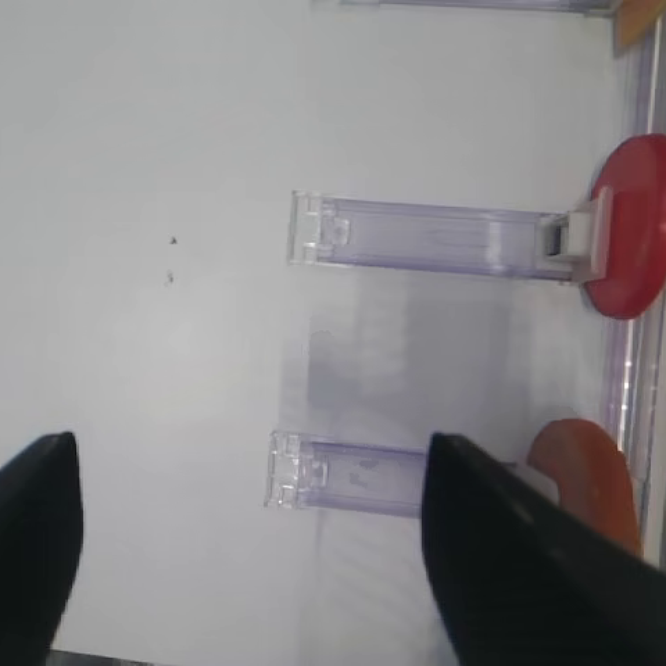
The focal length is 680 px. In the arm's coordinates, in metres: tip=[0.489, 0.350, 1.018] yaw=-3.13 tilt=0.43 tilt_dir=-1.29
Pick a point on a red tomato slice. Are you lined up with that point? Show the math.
Red tomato slice: at (638, 221)
Spot straight below the gripper: (299, 371)
Gap right in the picture ~ 0.142 m
Gap up in the picture ~ 0.066 m
Picture right, in the arm's axes = (cos(yaw), sin(yaw)) = (cos(-3.13), sin(-3.13)) = (-1.000, -0.012)
Picture up, in the arm's axes = (-sin(yaw), cos(yaw)) = (0.012, -1.000)
Move = gap right * picture right + gap up * picture up = 0.142 * (-1.000, -0.012) + 0.066 * (0.012, -1.000) = (-0.141, -0.068) m
New position = tip + move = (0.489, 0.350) + (-0.141, -0.068) = (0.348, 0.282) m
Distance to move = sqrt((-0.141)**2 + (-0.068)**2) = 0.157 m
Lined up (within 0.02 m)? 0.157 >= 0.02, so no
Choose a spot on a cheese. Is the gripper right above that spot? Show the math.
Cheese: at (638, 22)
Spot straight below the gripper: (299, 371)
Gap right in the picture ~ 0.161 m
Gap up in the picture ~ 0.165 m
Picture right, in the arm's axes = (cos(yaw), sin(yaw)) = (cos(-3.13), sin(-3.13)) = (-1.000, -0.012)
Picture up, in the arm's axes = (-sin(yaw), cos(yaw)) = (0.012, -1.000)
Move = gap right * picture right + gap up * picture up = 0.161 * (-1.000, -0.012) + 0.165 * (0.012, -1.000) = (-0.159, -0.167) m
New position = tip + move = (0.489, 0.350) + (-0.159, -0.167) = (0.330, 0.183) m
Distance to move = sqrt((-0.159)**2 + (-0.167)**2) = 0.231 m
Lined up (within 0.02 m)? 0.231 >= 0.02, so no
